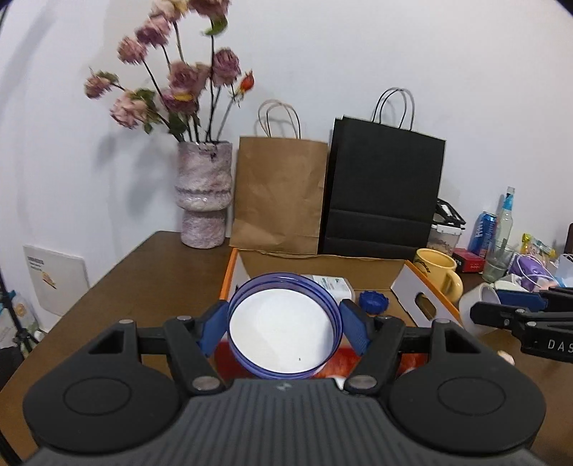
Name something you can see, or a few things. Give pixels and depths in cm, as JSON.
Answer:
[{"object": "purple lid", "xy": [283, 330], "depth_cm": 14.4}, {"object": "box", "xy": [423, 305], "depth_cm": 40.4}]

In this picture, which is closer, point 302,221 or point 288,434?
point 288,434

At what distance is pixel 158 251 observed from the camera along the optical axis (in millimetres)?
560

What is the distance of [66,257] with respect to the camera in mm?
740

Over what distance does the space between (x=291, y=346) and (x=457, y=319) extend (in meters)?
0.303

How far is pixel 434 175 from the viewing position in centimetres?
52.4

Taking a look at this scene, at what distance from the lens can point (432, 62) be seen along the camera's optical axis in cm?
51.9

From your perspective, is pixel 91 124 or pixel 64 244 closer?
pixel 91 124

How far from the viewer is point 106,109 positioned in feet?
1.888

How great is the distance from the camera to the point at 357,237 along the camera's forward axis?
1.903 feet

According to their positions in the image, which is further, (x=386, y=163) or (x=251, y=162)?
(x=251, y=162)

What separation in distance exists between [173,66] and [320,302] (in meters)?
0.452

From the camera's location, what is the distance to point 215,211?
0.586 meters

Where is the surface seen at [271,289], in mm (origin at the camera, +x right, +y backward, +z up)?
(-8, -159, -30)

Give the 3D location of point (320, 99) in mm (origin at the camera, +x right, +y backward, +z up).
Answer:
(85, -577, 336)

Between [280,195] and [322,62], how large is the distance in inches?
13.81

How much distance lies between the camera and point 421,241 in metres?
0.577

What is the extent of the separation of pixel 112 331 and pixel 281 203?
1.752ft
